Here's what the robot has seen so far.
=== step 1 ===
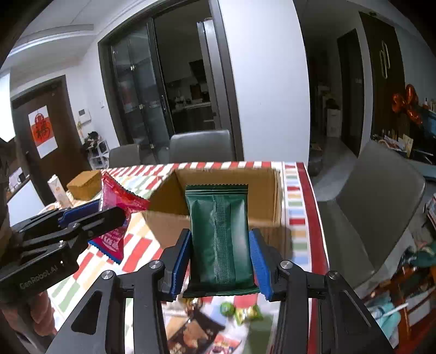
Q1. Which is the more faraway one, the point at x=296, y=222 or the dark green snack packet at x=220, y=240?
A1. the point at x=296, y=222

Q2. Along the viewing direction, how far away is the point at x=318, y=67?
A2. 255 centimeters

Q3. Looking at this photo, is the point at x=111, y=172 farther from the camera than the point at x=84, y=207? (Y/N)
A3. Y

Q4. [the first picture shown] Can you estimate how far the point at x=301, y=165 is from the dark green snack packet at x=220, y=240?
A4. 59 centimeters

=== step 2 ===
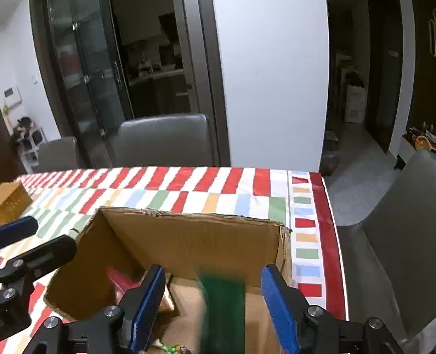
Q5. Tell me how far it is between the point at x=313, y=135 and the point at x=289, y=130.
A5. 15 centimeters

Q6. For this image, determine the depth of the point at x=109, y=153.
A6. 182 centimeters

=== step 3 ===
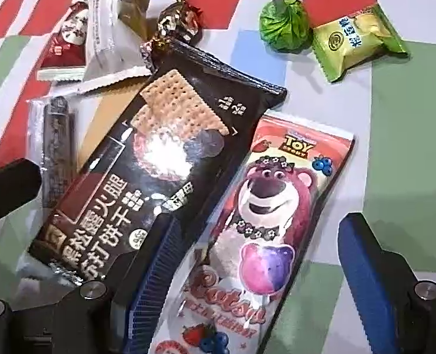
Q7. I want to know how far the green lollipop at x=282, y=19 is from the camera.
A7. 15 centimeters

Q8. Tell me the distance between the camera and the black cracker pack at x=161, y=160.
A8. 14 centimeters

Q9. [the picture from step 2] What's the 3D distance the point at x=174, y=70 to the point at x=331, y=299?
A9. 346 centimeters

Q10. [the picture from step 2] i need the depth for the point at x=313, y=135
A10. 121 centimeters

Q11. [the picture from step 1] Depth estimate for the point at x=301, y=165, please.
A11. 60 centimeters

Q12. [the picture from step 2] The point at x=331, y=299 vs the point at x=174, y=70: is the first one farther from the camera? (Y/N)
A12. N

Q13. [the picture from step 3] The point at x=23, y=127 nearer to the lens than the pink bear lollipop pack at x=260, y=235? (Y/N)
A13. N

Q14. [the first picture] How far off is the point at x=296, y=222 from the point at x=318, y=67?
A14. 407 centimeters

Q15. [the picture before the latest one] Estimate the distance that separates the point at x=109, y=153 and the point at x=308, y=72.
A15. 170 centimeters

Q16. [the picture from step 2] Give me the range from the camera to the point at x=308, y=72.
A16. 101 centimeters

